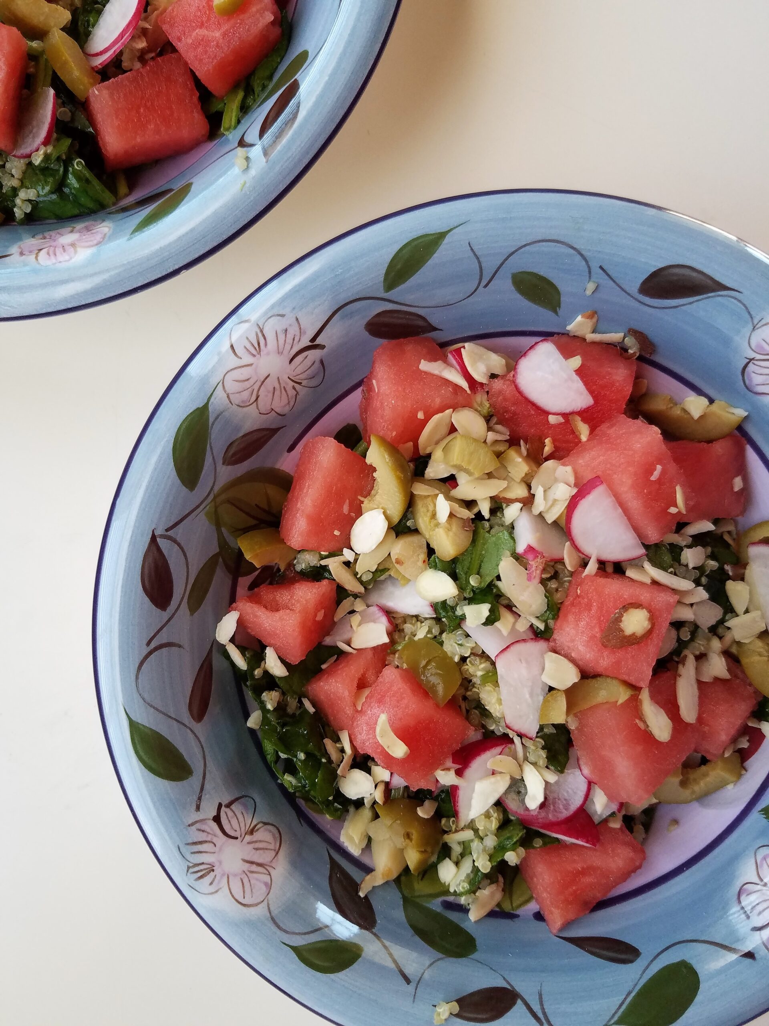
**How far is the white and pink radish slice seen at 560,808 from where the picture was taken?**
26.9 centimetres.

**Please compute the straight-line distance between point 669,227 and the white and pink radish slice seen at 560,808.**
15.3 centimetres.

**How far is the sliced green olive seen at 684,420 away from the green olive seen at 432,668?**
9.3 centimetres.

**From the camera, how far is the green olive seen at 432,668?**
26.4 centimetres.

**How far off is the radish slice seen at 522,683 from whoever took this picture?**
25.9 centimetres.

**Depth estimate for point 513,376, please.**
26.3 centimetres.

**How far is the radish slice seen at 522,683 away from the watermelon cube seen at 594,378?**
8.1 centimetres.

